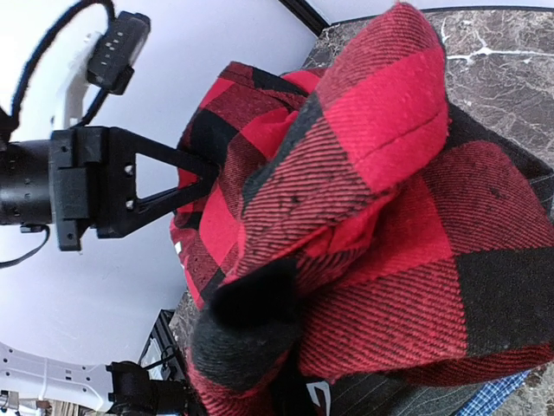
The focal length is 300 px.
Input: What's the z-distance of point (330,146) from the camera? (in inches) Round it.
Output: 2 in.
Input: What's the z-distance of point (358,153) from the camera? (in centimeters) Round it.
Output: 5 cm.
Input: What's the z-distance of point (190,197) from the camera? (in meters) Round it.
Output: 0.19 m.
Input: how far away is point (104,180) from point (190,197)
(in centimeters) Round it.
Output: 6 cm.
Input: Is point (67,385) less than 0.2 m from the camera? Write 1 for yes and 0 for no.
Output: 0
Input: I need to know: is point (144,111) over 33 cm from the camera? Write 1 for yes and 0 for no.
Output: 1
